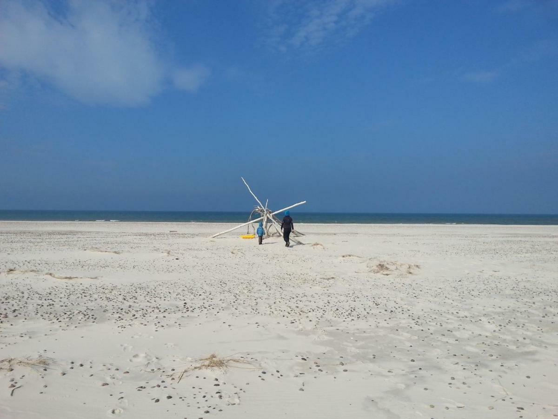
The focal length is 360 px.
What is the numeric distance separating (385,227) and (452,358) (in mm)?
41951

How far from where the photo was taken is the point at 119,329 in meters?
6.18

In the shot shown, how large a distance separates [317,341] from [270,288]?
146 inches

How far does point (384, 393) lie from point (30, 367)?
171 inches

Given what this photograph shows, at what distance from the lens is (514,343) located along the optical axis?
5.90 metres

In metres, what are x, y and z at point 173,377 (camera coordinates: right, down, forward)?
(-1.30, 2.08, 4.48)

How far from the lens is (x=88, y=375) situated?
4.51 metres

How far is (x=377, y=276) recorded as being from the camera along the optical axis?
445 inches

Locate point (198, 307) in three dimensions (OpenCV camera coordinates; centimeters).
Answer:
(-169, 206, 760)

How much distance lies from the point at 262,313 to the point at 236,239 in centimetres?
1579

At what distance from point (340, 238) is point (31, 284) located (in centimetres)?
1990

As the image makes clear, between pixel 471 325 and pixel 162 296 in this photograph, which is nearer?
pixel 471 325

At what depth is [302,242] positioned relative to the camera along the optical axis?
21.6m

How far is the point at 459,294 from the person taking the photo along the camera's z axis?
30.1 ft

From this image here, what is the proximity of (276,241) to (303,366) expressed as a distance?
16621 mm

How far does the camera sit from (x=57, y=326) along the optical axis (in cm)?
624

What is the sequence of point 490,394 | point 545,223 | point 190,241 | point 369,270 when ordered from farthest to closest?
point 545,223 → point 190,241 → point 369,270 → point 490,394

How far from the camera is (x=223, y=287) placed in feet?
31.2

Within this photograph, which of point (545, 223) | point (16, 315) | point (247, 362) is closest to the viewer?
point (247, 362)

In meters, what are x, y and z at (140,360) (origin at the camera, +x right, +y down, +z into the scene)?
(-1.90, 2.07, 4.97)

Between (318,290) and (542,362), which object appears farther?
(318,290)

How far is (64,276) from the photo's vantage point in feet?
34.3

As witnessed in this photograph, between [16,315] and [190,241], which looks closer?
[16,315]
